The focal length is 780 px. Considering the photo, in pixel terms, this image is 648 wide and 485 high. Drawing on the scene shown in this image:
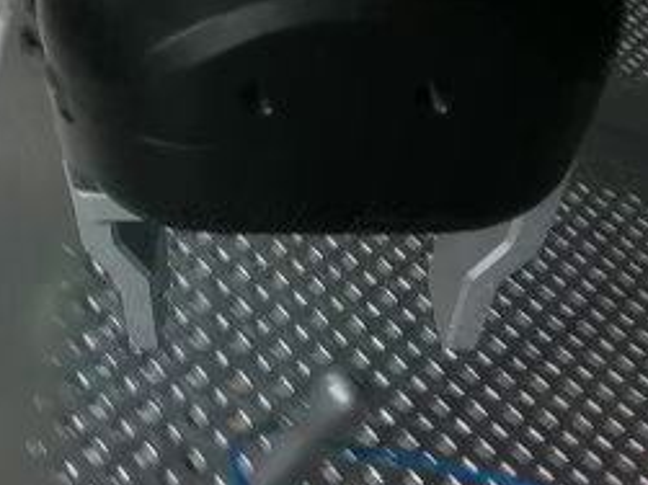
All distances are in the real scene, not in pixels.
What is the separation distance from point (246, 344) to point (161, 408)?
0.054 m

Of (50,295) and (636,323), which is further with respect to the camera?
(636,323)

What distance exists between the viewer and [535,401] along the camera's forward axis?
40.6cm

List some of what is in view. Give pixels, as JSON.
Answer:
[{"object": "plain post", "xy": [277, 455]}]

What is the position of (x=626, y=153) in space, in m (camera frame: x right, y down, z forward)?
(0.205, -0.060, 0.567)

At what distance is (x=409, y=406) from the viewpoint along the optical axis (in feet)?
1.234

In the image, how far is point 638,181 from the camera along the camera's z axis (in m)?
0.553

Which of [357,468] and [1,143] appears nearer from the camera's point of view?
[357,468]

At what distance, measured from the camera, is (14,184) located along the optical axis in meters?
0.365

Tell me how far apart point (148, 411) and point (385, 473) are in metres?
0.110

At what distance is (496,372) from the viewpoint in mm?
408

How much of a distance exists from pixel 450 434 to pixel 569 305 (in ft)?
0.411

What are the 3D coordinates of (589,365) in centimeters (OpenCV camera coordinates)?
(14.2, 6.6, 43.5)

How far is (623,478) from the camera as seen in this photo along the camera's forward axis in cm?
39.8

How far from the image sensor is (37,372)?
314 mm

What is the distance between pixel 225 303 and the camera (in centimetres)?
37.0

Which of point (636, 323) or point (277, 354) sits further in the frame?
point (636, 323)

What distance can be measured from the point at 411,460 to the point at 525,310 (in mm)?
126
